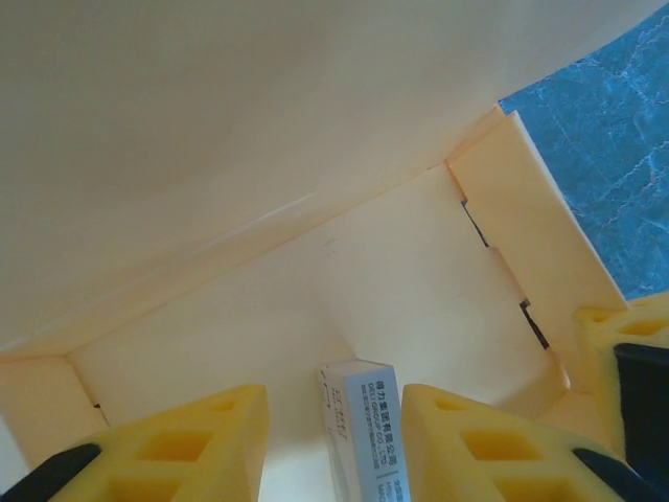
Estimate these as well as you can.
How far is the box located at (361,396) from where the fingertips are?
Approximately 0.022 m.
